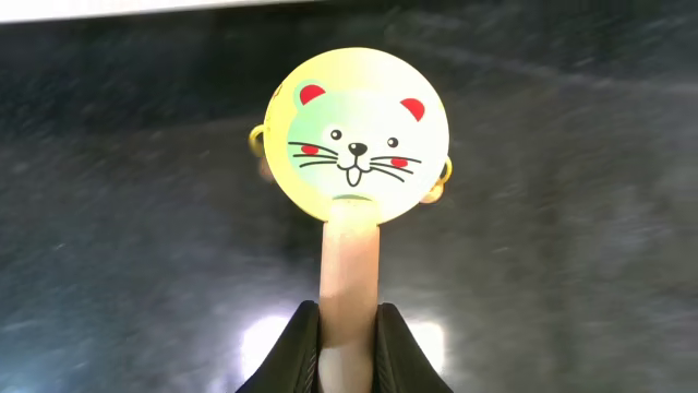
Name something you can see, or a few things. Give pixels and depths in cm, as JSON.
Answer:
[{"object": "toy rattle", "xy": [357, 138], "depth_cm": 8.4}]

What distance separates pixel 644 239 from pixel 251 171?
264 millimetres

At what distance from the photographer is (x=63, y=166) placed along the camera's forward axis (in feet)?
0.681

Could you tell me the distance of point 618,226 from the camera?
239 mm

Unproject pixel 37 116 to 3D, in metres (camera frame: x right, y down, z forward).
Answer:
(-0.182, -0.049, 0.208)

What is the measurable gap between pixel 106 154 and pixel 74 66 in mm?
57

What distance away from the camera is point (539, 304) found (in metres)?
0.229

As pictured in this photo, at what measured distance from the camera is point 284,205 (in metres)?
0.218

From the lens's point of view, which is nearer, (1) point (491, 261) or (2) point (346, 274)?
(2) point (346, 274)

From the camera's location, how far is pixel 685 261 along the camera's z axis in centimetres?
24.2

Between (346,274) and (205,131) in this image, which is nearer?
(346,274)

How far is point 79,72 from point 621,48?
0.358m

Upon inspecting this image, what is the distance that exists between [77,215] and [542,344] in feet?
0.966

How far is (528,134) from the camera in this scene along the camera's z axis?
0.238 meters

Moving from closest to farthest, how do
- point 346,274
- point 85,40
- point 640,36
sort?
point 346,274, point 85,40, point 640,36

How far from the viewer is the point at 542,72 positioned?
24.3 centimetres

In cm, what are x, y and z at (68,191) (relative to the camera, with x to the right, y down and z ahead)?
(-16.3, -0.5, 20.7)

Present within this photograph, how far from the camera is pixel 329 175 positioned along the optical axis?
83mm
